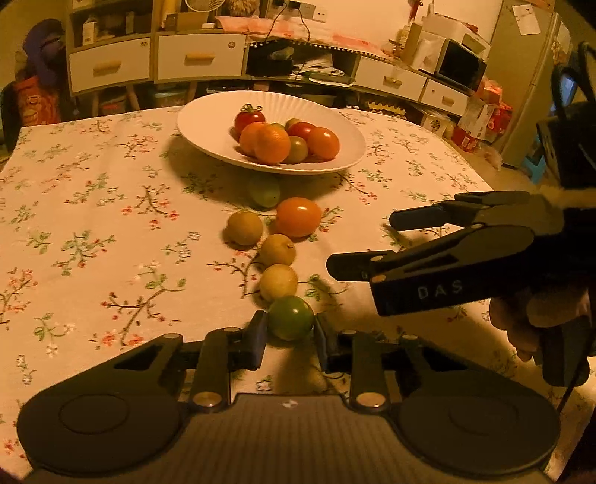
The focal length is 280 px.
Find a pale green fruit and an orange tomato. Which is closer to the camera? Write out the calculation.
Pale green fruit: at (263, 191), depth ≈ 23.2 cm
Orange tomato: at (298, 217), depth ≈ 21.1 cm
Compare the depths: 21.1 < 23.2
Closer to the camera: orange tomato
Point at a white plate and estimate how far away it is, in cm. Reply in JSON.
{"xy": [201, 123], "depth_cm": 27.0}
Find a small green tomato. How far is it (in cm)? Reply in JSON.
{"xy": [291, 321], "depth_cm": 15.1}
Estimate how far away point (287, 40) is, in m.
0.92
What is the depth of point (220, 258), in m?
0.20
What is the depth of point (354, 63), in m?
1.07
